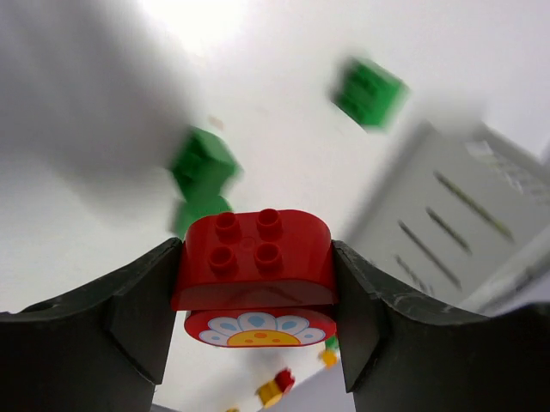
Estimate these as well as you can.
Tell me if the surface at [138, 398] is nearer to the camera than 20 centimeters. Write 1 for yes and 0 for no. 1
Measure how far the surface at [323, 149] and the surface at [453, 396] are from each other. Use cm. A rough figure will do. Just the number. 22
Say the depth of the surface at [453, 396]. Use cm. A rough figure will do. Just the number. 5
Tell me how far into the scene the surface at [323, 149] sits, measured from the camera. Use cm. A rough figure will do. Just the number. 26
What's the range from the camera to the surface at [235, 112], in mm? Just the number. 197
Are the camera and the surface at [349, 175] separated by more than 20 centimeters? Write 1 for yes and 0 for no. 1
